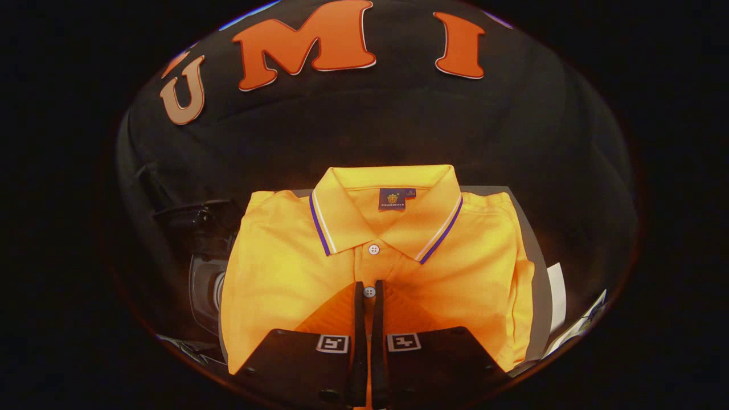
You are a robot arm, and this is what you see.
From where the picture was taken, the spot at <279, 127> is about 41.8 cm away.
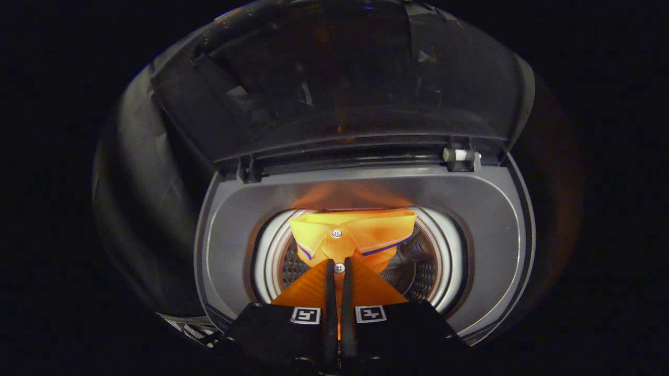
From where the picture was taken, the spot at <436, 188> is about 14.1 cm away.
